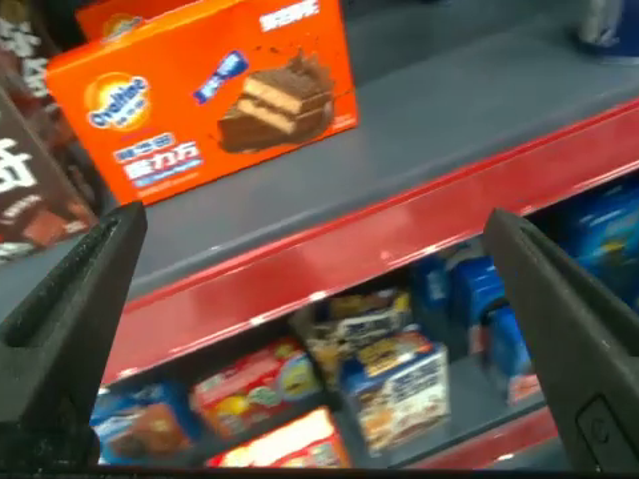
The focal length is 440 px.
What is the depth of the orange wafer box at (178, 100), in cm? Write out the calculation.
Actual size ≈ 17.0 cm
Edge pixels: (80, 138), (343, 38)
Apparent size = √((343 − 80)² + (138 − 38)²) = 281 px
Depth = focal length × actual size ÷ apparent size = 440 × 17.0 ÷ 281 = 26.6 cm
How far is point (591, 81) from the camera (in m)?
0.280
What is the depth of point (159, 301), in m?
0.240
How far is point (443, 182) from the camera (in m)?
0.248
